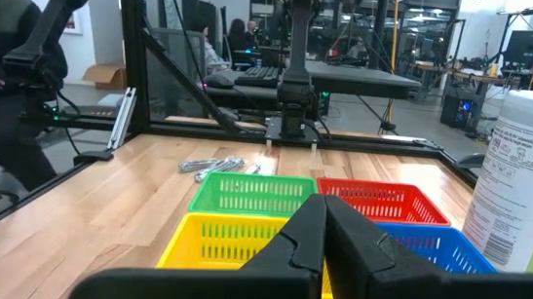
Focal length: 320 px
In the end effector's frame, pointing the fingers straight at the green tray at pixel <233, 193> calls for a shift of 104 millimeters to the left and 158 millimeters down.
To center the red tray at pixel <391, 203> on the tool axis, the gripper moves 127 millimeters to the right and 180 millimeters down.
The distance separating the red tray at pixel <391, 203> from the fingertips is 387 millimeters.
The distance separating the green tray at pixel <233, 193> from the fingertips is 360 millimeters.
